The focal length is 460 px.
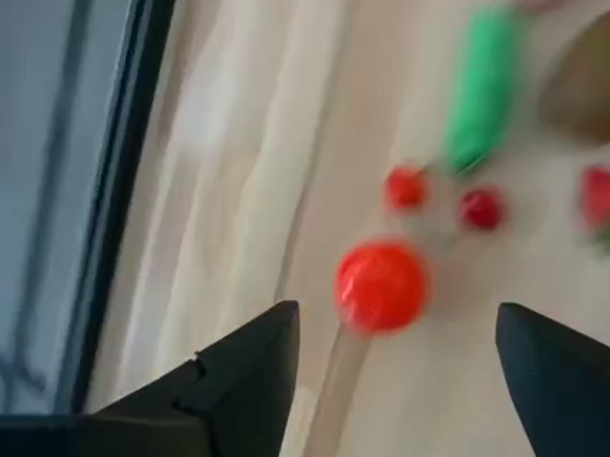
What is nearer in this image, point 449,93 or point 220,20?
point 449,93

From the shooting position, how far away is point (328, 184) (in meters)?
0.296

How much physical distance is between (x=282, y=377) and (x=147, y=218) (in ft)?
0.939

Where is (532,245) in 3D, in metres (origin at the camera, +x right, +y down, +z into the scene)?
(0.128, 0.010, 0.247)

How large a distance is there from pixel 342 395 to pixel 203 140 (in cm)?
19.7

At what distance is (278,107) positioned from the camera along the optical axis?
12.17 inches

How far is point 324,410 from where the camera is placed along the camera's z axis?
0.300 m

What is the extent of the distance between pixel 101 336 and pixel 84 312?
2.5cm

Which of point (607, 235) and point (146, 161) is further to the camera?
point (146, 161)

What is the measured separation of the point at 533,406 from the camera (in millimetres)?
83

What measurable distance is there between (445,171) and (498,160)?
30 millimetres

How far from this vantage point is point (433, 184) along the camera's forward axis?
0.269m

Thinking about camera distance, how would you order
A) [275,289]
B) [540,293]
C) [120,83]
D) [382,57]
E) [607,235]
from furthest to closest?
[120,83] > [275,289] > [382,57] > [540,293] > [607,235]

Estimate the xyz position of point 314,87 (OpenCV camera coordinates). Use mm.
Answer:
(7, -90, 299)

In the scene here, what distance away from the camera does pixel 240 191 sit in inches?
12.66

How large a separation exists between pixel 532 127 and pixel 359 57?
11.2 centimetres

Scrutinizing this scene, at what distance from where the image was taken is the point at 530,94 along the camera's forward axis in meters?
0.246

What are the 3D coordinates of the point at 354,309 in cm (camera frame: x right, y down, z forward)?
(2.8, 4.5, 25.2)

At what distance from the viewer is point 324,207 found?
297 mm

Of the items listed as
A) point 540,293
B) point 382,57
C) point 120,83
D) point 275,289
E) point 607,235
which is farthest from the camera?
point 120,83

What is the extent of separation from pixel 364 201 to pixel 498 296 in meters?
0.098

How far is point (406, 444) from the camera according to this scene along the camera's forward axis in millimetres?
278

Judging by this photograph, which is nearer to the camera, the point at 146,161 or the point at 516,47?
the point at 516,47
